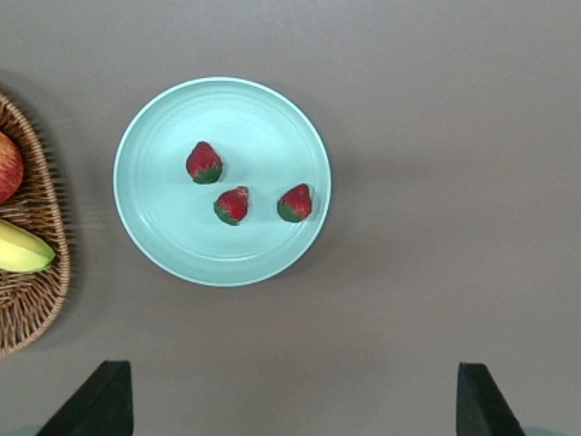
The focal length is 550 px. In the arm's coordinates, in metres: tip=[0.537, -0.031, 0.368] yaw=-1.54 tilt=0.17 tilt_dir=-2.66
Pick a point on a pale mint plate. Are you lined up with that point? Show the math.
Pale mint plate: pixel (272, 149)
Spot straight below the gripper: (291, 141)
Gap right in the image ≈ -0.018 m
Gap up in the image ≈ -0.008 m
Image right, in the arm's axes = (cos(yaw), sin(yaw)) = (cos(-1.54), sin(-1.54)) = (0.031, -1.000)
Image up, in the arm's axes = (-sin(yaw), cos(yaw)) = (1.000, 0.031)
Move = gap right × image right + gap up × image up = -0.018 × (0.031, -1.000) + (-0.008) × (1.000, 0.031) = (-0.009, 0.018) m
Goal = tip + move = (0.537, -0.031) + (-0.009, 0.018) = (0.528, -0.013) m
Length of the move = √((-0.009)² + 0.018²) = 0.02012 m
Lined up (within 0.02 m)? 0.02012 ≥ 0.02, so no
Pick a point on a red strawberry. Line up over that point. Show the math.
Red strawberry: pixel (205, 164)
Spot straight below the gripper: (291, 141)
Gap right in the image ≈ -0.077 m
Gap up in the image ≈ -0.014 m
Image right, in the arm's axes = (cos(yaw), sin(yaw)) = (cos(-1.54), sin(-1.54)) = (0.031, -1.000)
Image up, in the arm's axes = (-sin(yaw), cos(yaw)) = (1.000, 0.031)
Move = gap right × image right + gap up × image up = -0.077 × (0.031, -1.000) + (-0.014) × (1.000, 0.031) = (-0.016, 0.077) m
Goal = tip + move = (0.537, -0.031) + (-0.016, 0.077) = (0.521, 0.046) m
Length of the move = √((-0.016)² + 0.077²) = 0.079 m
Lined up to begin with (within 0.02 m)? 0.079 ≥ 0.02, so no
